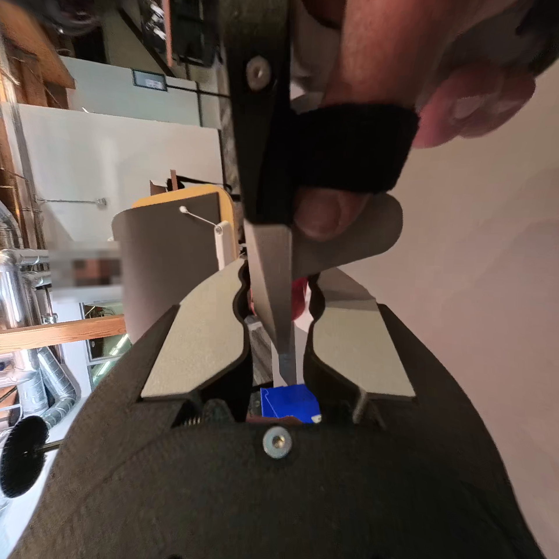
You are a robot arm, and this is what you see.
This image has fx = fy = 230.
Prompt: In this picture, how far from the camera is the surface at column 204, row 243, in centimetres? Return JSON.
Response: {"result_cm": 38.1}

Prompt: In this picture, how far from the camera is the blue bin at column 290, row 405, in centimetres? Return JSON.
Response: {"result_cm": 45.6}

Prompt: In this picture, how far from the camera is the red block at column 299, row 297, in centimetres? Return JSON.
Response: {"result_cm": 11.4}

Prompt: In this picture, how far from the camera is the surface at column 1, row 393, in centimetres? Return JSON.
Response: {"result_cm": 281.9}

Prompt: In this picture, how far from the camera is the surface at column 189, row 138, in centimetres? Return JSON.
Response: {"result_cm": 424.4}

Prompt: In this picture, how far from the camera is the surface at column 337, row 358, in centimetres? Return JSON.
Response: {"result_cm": 7.1}

